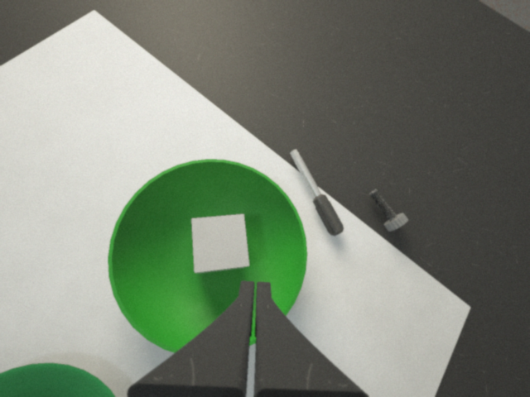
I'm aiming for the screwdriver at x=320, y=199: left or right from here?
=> Right
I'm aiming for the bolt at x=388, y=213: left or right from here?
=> Right
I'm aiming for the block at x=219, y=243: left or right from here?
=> Left
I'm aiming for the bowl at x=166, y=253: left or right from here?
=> Left
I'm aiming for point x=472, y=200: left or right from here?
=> Right
